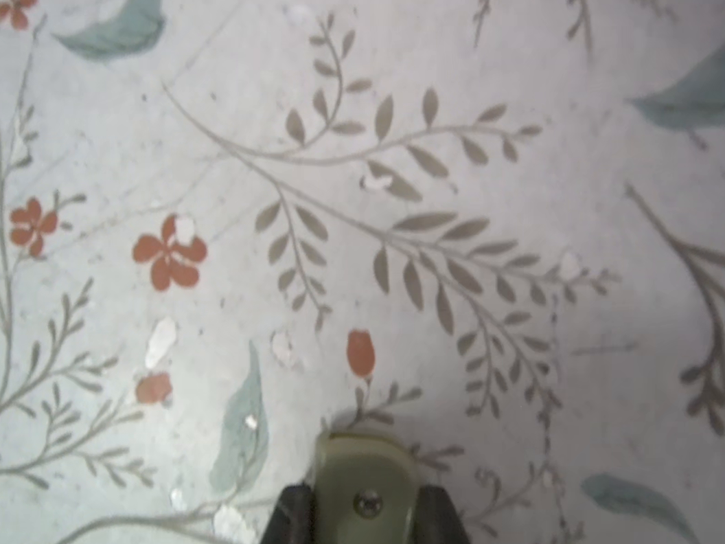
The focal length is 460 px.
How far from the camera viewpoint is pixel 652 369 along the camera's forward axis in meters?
0.093

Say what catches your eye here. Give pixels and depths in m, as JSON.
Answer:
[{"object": "olive grey-green fruit knife", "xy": [362, 534], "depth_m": 0.093}]

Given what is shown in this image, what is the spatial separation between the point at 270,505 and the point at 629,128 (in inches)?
4.22

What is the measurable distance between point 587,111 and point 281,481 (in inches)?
3.88

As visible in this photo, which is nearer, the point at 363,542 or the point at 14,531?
the point at 363,542

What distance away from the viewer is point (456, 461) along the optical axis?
0.100m

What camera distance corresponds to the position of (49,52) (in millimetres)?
108

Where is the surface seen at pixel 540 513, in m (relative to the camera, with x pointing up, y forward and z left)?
(-0.047, 0.098, -0.037)

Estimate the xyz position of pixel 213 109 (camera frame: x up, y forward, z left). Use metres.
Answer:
(0.034, 0.103, 0.034)

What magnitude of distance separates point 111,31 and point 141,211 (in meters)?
0.040

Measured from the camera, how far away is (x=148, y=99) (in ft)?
0.346

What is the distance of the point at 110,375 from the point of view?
4.35 inches

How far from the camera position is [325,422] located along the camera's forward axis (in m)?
0.103

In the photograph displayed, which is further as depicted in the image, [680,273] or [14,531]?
[14,531]

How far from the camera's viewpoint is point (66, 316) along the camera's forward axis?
0.365 ft

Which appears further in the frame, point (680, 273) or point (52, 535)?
point (52, 535)

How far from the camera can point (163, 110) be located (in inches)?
4.13

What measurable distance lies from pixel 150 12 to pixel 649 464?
141 mm
